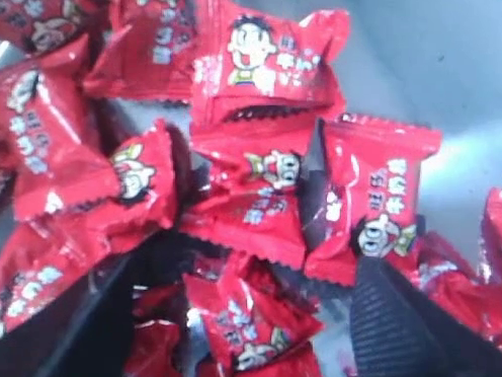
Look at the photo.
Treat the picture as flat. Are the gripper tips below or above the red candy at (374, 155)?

Below

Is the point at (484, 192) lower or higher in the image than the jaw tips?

Higher

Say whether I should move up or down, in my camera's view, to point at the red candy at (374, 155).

Up

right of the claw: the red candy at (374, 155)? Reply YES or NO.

YES

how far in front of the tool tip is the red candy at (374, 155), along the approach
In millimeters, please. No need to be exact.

15 millimeters

